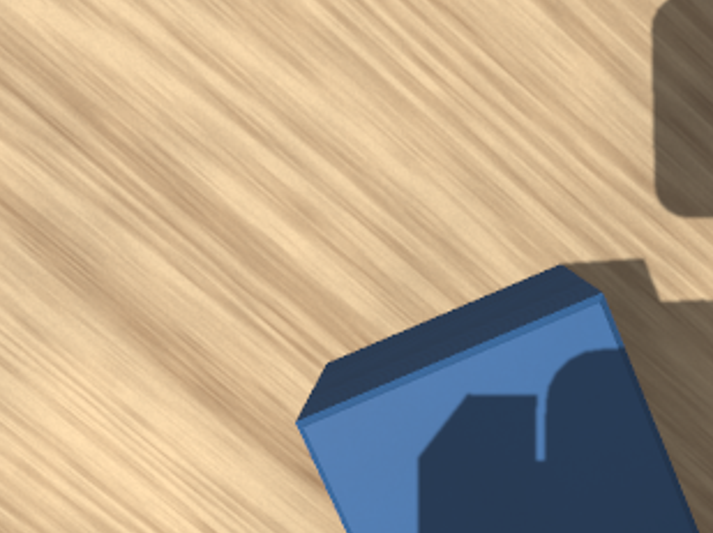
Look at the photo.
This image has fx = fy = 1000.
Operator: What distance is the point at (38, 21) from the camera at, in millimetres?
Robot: approx. 244 millimetres
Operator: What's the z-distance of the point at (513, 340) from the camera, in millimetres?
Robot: approx. 181 millimetres
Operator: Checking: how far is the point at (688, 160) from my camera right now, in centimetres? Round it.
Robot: approx. 24 centimetres
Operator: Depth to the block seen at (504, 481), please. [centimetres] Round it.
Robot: approx. 18 centimetres
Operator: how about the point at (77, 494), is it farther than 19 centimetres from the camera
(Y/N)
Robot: Y
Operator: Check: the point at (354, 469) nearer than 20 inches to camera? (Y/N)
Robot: Y
